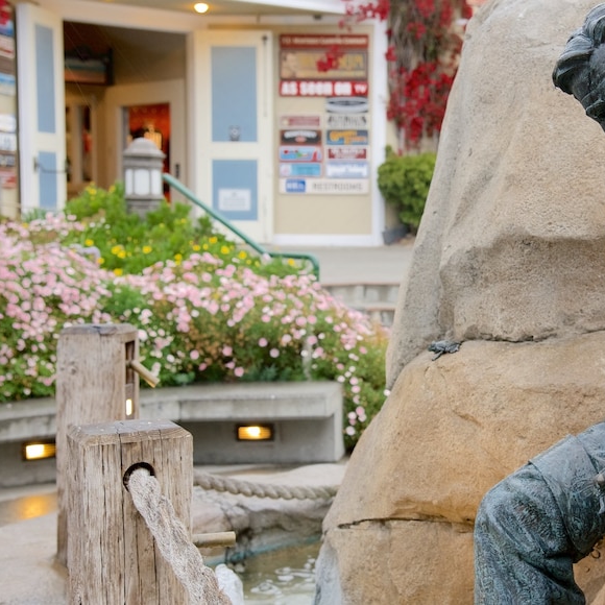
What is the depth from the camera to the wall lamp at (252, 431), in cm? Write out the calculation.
Opposite edges: (235, 432), (273, 432)
Physical size parallel to the image plane ≈ 23.9 cm
Size in pixels = 273 − 235 = 38 px
Focal length ≈ 1180 px
Distance = focal length × physical size ÷ size in pixels = 1180 × 23.9 ÷ 38 = 742.2 cm
